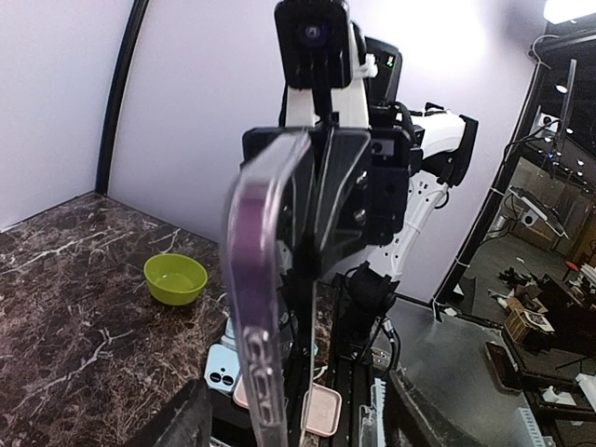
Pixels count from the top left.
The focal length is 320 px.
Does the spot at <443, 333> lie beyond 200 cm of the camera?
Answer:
No.
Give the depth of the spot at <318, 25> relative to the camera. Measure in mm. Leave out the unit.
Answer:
132
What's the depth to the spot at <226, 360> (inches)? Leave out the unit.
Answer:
16.8
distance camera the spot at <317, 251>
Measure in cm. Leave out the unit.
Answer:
12.0
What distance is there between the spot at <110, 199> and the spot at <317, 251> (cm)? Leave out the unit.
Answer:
82.4
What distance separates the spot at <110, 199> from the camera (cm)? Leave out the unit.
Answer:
77.2
